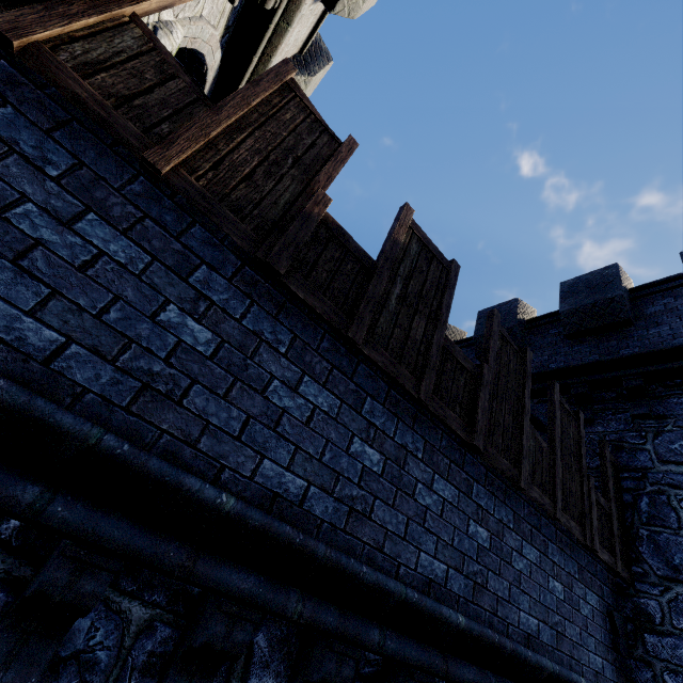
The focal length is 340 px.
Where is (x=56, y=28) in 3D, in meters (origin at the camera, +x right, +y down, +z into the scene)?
(-1.77, -1.94, 2.12)

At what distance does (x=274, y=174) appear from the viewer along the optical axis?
9.89ft

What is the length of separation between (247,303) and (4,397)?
1.53m

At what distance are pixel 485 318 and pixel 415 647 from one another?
31.2 feet

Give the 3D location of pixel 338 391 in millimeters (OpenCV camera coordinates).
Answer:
(-24, 455, 3133)

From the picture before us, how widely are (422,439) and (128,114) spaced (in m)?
3.73

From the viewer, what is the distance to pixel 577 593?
16.1 feet

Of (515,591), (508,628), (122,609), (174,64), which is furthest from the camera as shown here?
(515,591)

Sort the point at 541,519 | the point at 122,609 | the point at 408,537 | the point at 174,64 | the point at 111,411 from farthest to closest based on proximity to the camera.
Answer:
1. the point at 541,519
2. the point at 408,537
3. the point at 174,64
4. the point at 122,609
5. the point at 111,411

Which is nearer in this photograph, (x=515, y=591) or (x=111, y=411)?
(x=111, y=411)

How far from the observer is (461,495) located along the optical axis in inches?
151

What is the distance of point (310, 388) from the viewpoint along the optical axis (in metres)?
2.94

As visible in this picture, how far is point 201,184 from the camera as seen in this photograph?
99.3 inches

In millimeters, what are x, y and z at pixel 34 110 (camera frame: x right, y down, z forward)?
(-1958, -1475, 2180)

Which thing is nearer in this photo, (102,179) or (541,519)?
(102,179)

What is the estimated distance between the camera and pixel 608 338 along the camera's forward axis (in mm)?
8086

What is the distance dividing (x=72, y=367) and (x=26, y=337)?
0.86 ft

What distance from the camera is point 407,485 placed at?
336cm

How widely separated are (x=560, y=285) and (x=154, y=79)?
404 inches

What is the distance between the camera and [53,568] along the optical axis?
5.87 ft

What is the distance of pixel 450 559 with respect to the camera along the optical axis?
11.4ft

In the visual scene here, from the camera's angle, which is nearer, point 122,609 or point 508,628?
point 122,609

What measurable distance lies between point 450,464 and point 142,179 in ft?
13.0
